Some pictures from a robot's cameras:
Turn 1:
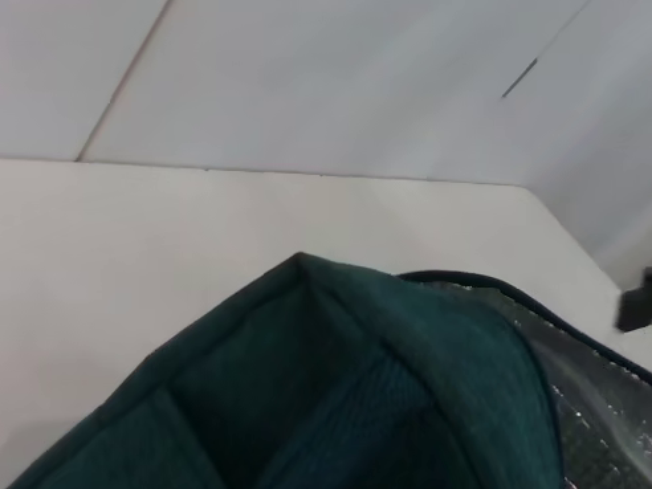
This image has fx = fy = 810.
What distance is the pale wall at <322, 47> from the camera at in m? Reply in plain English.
The pale wall at <322, 47> sits about 0.520 meters away.
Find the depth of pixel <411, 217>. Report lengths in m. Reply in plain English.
Roughly 0.709 meters from the viewpoint.
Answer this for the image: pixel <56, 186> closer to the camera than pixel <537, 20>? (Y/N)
Y
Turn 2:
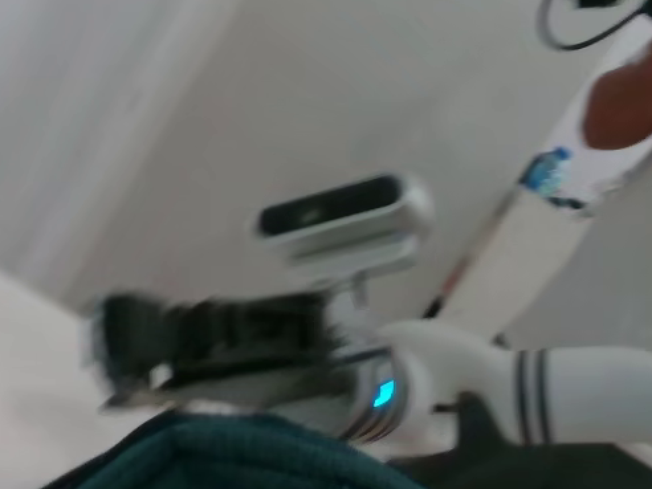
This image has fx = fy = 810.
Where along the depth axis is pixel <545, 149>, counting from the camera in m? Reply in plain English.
I'd say 1.726 meters.
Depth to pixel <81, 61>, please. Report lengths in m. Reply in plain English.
Roughly 0.968 meters.
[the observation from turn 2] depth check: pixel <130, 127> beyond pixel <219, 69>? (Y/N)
N
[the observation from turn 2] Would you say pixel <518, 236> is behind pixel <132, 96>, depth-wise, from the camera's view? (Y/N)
Y
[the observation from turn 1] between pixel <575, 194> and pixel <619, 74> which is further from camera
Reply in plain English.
Pixel <575, 194>, I'd say.
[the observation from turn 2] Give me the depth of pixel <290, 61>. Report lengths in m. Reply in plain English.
About 1.632 meters.
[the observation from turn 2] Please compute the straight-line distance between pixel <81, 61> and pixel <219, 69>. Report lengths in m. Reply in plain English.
Looks like 0.675 meters.
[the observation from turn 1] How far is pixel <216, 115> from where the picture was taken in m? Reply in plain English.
That's 0.519 meters.
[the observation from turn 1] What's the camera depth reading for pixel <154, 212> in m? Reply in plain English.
It's 0.496 meters away.
